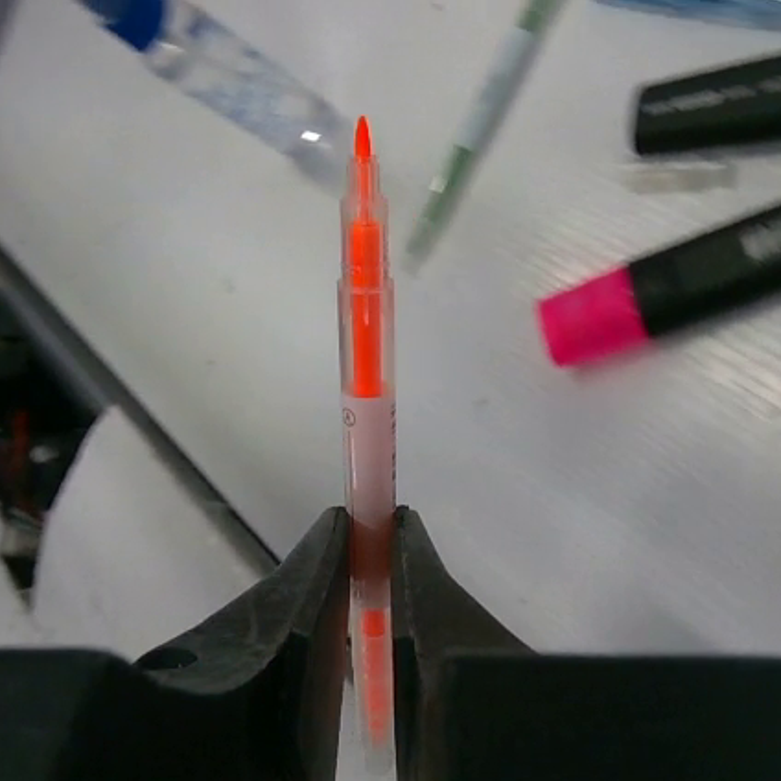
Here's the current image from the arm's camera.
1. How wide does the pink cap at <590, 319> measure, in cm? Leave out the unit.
3.1
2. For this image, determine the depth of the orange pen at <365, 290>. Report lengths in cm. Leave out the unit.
12.3
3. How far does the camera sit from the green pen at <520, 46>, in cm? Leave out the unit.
28.2
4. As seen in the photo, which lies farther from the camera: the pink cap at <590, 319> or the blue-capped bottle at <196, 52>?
blue-capped bottle
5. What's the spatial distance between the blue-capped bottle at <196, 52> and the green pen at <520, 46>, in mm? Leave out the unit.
126
